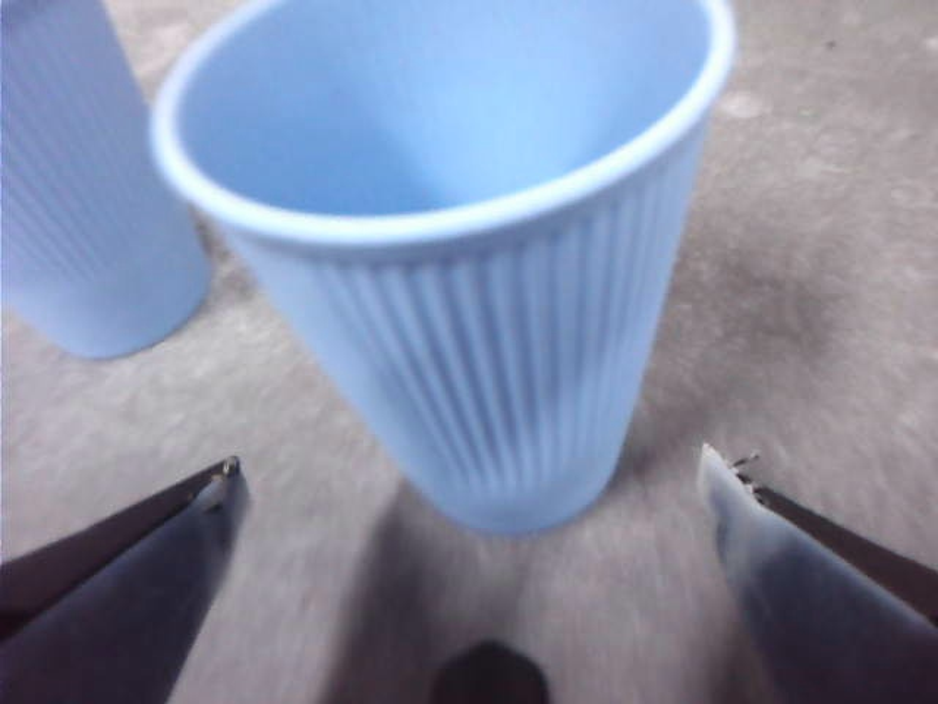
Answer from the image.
gripper to the cup seen at [485, 336] move?? left right up down fwd back
Answer in a sentence.

Relative to the jaws and in their own frame, the cup seen at [485, 336] is 0.1 cm right, 4.1 cm up and 2.9 cm back.

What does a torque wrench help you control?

It helps you control how tightly a bolt or nut is fastened.

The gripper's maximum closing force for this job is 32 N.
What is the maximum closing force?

32 N.

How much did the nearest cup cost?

I can't tell the cup's price from the photo.

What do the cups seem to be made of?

They seem to be made of plastic.

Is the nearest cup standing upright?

Yes, it is standing upright with its open end facing up.

